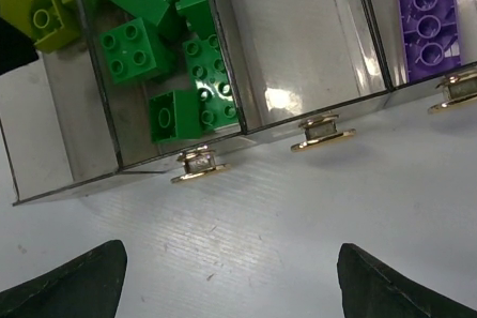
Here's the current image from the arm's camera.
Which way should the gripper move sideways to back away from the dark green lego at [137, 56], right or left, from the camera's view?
right

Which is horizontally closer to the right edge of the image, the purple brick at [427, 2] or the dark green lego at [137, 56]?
the purple brick

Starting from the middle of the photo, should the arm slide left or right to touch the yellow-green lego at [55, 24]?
left

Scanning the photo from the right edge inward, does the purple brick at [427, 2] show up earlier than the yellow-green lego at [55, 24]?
yes

